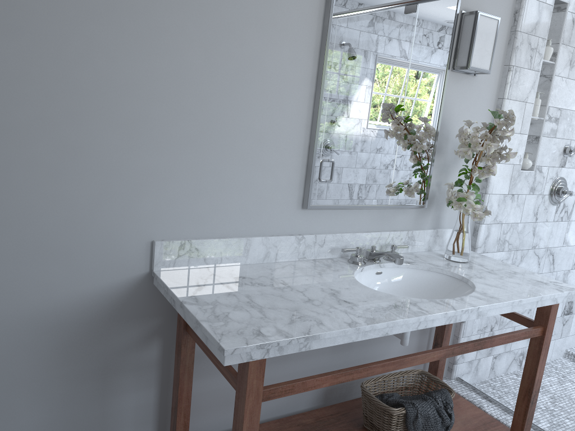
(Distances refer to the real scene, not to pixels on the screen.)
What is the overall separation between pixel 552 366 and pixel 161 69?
464 cm

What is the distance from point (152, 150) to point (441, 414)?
1.53 metres

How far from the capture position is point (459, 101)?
2.39 meters

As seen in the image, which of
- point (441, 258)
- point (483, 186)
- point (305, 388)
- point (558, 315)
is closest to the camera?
point (305, 388)

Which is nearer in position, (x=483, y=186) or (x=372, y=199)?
(x=372, y=199)

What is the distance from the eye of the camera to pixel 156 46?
1.62 m

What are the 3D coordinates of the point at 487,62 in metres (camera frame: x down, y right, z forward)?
(-0.71, 0.92, 2.30)

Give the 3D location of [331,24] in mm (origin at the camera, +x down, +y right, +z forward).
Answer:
(-727, 168, 1898)

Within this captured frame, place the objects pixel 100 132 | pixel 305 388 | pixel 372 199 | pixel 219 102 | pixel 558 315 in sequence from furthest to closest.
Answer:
1. pixel 558 315
2. pixel 372 199
3. pixel 219 102
4. pixel 100 132
5. pixel 305 388

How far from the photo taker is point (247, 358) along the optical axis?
1.30 meters

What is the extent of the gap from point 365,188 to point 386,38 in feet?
2.05

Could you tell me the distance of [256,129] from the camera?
6.13 feet

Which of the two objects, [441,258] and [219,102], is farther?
[441,258]

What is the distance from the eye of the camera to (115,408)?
1.83m

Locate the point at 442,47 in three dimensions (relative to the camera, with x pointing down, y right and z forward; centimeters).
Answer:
(-75, 69, 222)

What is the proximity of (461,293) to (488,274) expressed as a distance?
0.70 feet

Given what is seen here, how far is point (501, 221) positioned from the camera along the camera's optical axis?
16.5 feet

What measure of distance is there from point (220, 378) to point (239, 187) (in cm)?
79

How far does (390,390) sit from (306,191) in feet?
3.34

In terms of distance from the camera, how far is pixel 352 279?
192cm

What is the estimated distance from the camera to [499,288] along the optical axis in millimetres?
1996

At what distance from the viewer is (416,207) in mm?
2357

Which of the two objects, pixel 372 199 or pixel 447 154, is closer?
pixel 372 199
